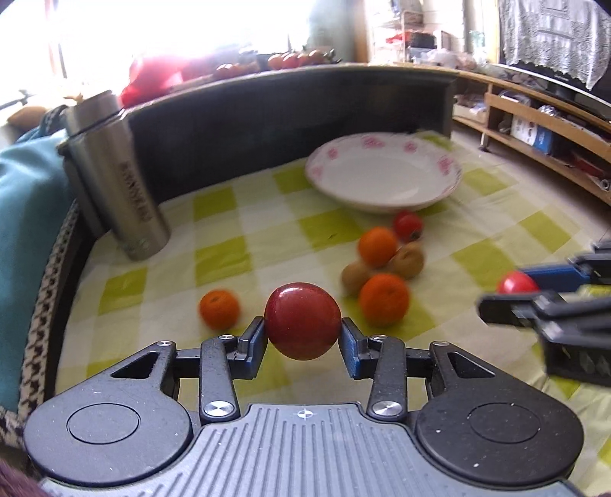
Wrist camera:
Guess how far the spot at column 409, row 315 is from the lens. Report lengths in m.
~0.197m
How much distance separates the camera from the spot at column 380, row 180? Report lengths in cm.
~32.2cm
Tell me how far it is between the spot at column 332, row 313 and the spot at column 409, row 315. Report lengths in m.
~0.092m
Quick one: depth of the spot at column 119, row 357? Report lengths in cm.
~18.5cm
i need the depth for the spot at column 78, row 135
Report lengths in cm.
~17.9cm
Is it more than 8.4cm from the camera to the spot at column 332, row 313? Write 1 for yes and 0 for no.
1
